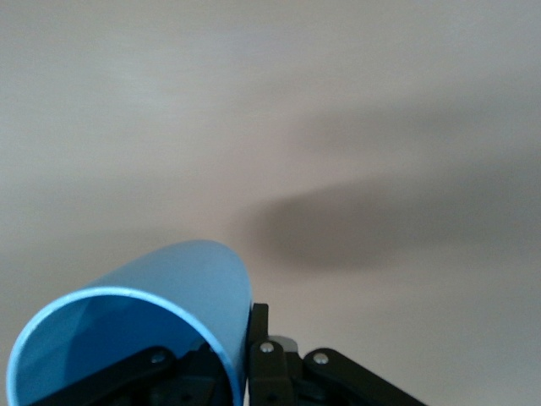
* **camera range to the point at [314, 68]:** 23.6 cm.
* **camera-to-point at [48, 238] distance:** 29.5 cm.
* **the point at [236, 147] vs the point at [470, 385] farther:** The point at [470, 385].
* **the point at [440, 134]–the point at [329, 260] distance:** 13.2 cm.
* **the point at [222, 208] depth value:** 27.4 cm.
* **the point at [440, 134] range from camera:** 24.3 cm.
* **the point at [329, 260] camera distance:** 28.1 cm.
